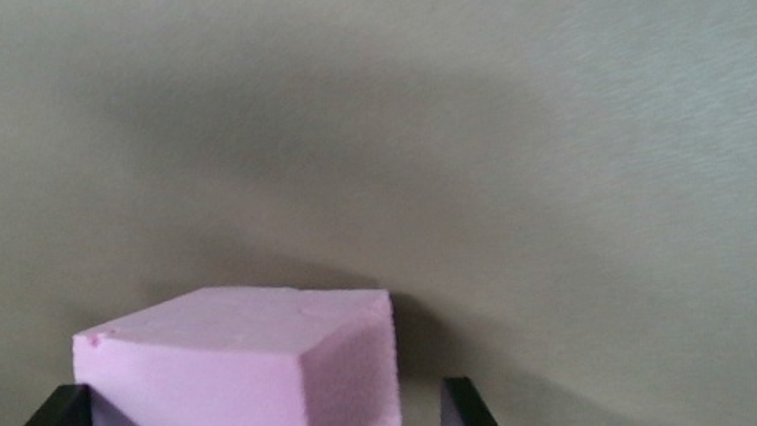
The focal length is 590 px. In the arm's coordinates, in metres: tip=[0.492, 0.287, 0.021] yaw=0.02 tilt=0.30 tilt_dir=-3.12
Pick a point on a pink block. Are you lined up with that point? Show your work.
Pink block: at (248, 419)
Spot straight below the gripper: (268, 388)
Offset right in the image ≈ 0.010 m (as if seen from straight overhead; perspective puts the point's pixel left of the landing spot)
Offset up in the image ≈ 0.014 m (as if seen from straight overhead; perspective puts the point's pixel below the landing spot)
Image right, in the arm's axes = (cos(yaw), sin(yaw)) = (cos(0.02), sin(0.02)) = (1.000, 0.020)
Image up, in the arm's axes = (-sin(yaw), cos(yaw)) = (-0.020, 1.000)
Move = offset right · image right + offset up · image up = 0.010 · (1.000, 0.020) + 0.014 · (-0.020, 1.000) = (0.010, 0.014) m
Goal = tip + move = (0.492, 0.287) + (0.010, 0.014) = (0.502, 0.301) m
Length of the move = √(0.010² + 0.014²) = 0.017 m
Lined up (within 0.02 m)? 0.017 < 0.02, so yes
